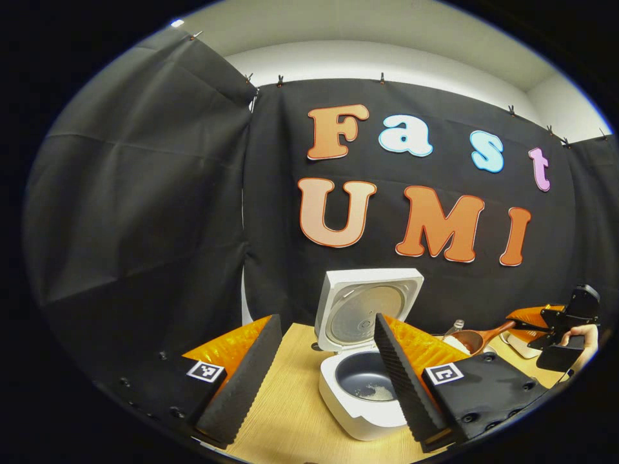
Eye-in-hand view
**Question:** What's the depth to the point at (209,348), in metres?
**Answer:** ~0.090 metres.

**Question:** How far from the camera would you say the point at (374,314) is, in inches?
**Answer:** ~15.8 inches.

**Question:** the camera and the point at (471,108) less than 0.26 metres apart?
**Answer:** No.

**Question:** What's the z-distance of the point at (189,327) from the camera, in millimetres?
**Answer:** ~588 millimetres.

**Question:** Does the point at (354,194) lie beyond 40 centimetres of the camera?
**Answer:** Yes.

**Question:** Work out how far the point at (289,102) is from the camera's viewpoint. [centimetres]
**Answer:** ~85.9 centimetres.

